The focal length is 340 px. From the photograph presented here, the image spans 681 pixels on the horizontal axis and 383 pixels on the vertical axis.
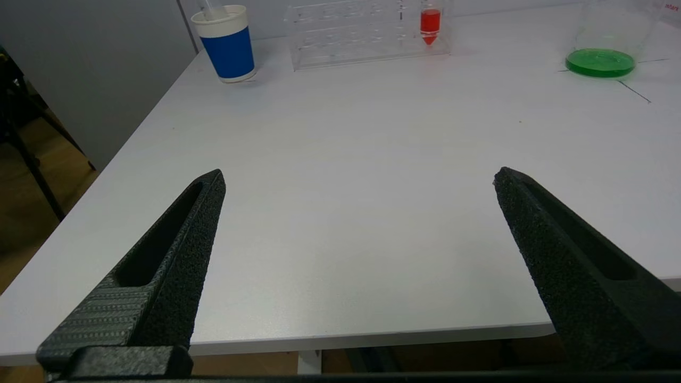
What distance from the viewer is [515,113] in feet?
1.194

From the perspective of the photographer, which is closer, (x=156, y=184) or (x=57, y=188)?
(x=156, y=184)

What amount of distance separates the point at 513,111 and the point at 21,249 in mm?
2011

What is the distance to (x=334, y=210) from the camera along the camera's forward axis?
29.3cm

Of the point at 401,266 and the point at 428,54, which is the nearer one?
the point at 401,266

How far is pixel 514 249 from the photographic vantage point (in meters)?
0.242

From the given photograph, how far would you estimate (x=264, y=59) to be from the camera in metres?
0.562

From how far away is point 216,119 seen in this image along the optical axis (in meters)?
0.432

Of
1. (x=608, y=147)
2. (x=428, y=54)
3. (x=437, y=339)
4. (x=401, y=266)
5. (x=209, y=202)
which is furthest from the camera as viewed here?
(x=428, y=54)

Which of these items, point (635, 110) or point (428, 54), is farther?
point (428, 54)

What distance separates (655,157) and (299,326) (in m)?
0.326

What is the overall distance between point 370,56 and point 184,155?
0.306 metres

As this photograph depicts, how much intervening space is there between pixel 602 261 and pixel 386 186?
22.6cm

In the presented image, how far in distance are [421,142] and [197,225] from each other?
0.284 m

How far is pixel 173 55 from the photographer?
725 millimetres

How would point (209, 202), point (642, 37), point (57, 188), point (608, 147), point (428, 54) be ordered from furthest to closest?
point (57, 188) → point (428, 54) → point (642, 37) → point (608, 147) → point (209, 202)

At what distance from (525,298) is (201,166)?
12.47 inches

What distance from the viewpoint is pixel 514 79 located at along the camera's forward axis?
0.417 m

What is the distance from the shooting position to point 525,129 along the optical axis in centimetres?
34.2

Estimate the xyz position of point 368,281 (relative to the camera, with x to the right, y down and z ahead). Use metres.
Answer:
(0.022, 0.064, 0.239)

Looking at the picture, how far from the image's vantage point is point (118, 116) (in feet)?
2.835

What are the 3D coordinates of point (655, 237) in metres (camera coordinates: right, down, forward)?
(0.221, 0.034, 0.236)

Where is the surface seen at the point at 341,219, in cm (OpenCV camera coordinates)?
(0.3, 2.5, 28.5)
